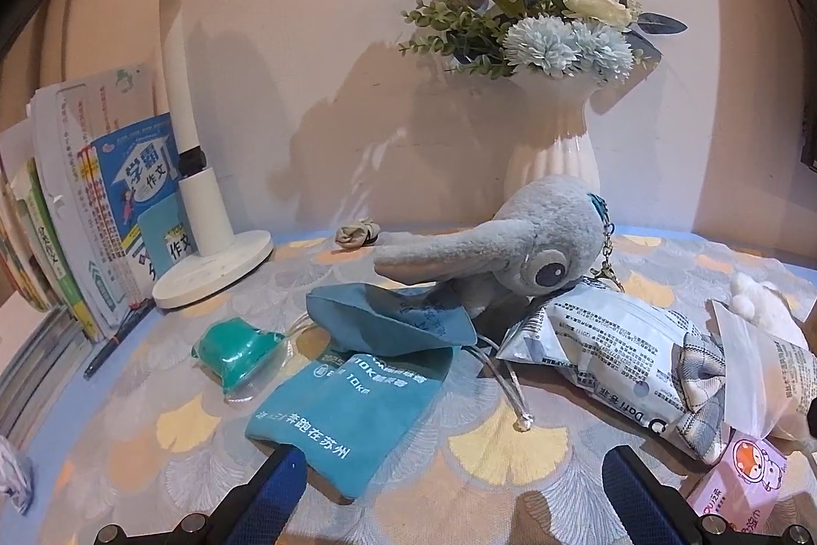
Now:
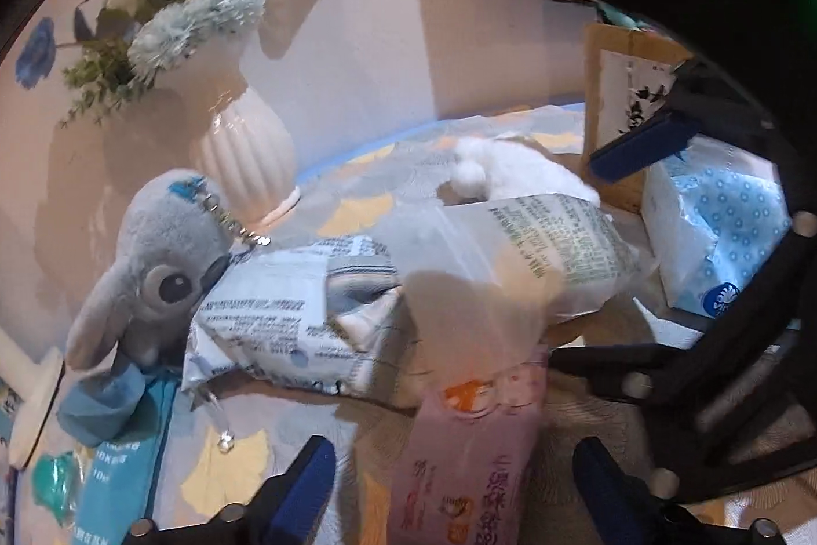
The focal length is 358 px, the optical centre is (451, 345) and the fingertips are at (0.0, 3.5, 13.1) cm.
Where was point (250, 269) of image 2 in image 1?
[613, 300]
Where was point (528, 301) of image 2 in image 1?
[776, 411]
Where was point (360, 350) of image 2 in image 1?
[693, 410]
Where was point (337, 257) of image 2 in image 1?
[693, 336]
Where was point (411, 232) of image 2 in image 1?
[733, 340]
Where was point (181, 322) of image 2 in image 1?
[522, 302]
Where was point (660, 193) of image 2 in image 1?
out of view
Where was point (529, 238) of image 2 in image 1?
[790, 372]
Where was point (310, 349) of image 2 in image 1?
[653, 386]
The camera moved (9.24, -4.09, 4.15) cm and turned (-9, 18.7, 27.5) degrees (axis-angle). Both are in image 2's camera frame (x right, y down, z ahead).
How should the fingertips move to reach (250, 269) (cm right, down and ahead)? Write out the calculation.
Match in image 1: (613, 300)
Lens distortion: too large to triangulate
Depth ≈ 14.1 cm
Right of the camera ≈ -9.2 cm
Down from the camera ≈ -3.4 cm
From the fingertips = (right, down, depth) − fingertips = (-9.2, -3.4, 14.1) − (0.0, 3.5, 13.1) = (-9.2, -6.9, 1.0) cm
Between the fingers? no
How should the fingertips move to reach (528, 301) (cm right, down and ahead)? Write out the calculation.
Match in image 1: (776, 411)
Lens distortion: too large to triangulate
Depth ≈ 12.9 cm
Right of the camera = (x − centre x) × depth / focal length = (528 − 451) × 12.9 / 358 = 2.8 cm
Down from the camera = (y − centre y) × depth / focal length = (301 − 345) × 12.9 / 358 = -1.6 cm
From the fingertips = (right, down, depth) − fingertips = (2.8, -1.6, 12.9) − (0.0, 3.5, 13.1) = (2.8, -5.1, -0.2) cm
Between the fingers? no
